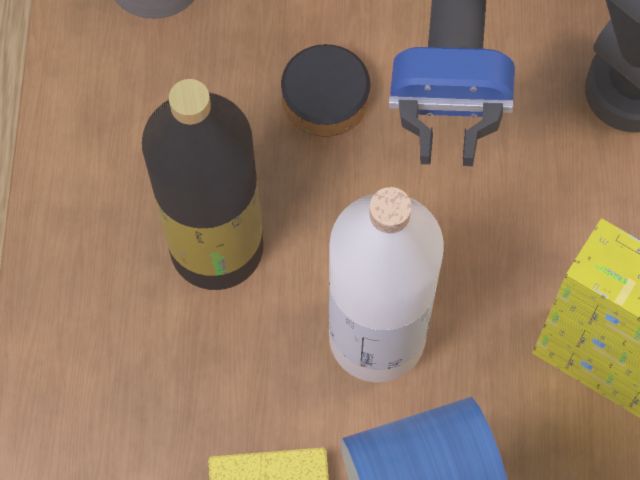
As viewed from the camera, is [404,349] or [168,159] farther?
[404,349]

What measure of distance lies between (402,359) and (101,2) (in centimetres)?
48.6

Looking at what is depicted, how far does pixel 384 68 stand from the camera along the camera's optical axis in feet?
4.95

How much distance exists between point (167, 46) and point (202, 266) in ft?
0.87

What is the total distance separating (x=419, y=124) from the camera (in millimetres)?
1153

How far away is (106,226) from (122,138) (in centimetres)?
9.1

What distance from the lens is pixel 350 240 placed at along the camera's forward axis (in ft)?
3.83

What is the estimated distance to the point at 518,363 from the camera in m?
1.40

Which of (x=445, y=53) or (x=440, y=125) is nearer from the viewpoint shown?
(x=445, y=53)

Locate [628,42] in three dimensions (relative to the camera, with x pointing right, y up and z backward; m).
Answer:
(0.259, 0.166, -1.300)

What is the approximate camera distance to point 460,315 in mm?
1419

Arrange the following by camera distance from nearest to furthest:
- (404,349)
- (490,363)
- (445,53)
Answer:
(445,53) → (404,349) → (490,363)

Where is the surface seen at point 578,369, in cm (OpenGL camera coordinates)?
(22.9, -11.5, -137.0)

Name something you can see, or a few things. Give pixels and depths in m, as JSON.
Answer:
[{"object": "bottle", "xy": [205, 186], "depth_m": 1.208}]

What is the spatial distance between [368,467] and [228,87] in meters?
0.53

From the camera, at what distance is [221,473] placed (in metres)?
1.33

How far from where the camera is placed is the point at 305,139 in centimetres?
148.3

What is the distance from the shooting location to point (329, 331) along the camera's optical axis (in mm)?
1384
